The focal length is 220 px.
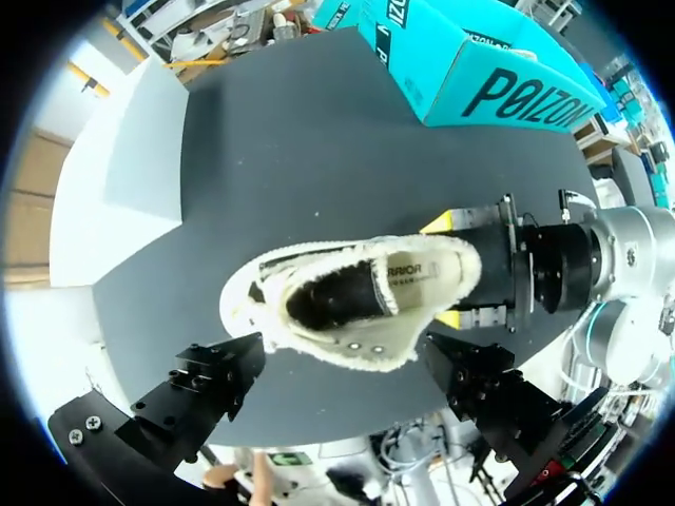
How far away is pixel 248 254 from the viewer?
0.247 metres

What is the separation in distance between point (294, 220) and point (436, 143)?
207mm

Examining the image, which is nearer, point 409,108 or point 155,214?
point 155,214

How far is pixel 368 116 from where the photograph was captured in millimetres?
251

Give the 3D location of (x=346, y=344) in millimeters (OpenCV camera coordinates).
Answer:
(2, 63, 157)

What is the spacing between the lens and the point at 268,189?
25.0 cm

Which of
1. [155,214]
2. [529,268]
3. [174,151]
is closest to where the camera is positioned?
[529,268]

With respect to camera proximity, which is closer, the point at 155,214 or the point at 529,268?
the point at 529,268

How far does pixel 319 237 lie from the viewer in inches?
9.65

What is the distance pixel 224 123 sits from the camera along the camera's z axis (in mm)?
259

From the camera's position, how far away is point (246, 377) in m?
0.078

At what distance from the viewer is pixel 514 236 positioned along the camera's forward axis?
0.167m

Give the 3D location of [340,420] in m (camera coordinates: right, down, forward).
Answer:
(-0.005, 0.208, 0.235)

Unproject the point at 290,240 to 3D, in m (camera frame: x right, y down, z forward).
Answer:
(-0.060, -0.021, 0.246)

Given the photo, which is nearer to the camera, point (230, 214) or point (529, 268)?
point (529, 268)

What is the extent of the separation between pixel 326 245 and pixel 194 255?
0.182 meters

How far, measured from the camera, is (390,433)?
0.788 meters

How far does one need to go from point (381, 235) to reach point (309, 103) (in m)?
0.212

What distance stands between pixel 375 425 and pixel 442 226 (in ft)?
0.852

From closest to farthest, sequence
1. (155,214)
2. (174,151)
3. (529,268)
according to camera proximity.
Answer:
(529,268) < (155,214) < (174,151)

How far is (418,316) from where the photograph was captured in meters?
0.180

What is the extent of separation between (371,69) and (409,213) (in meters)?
0.251

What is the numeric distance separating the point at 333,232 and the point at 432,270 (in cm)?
11.4
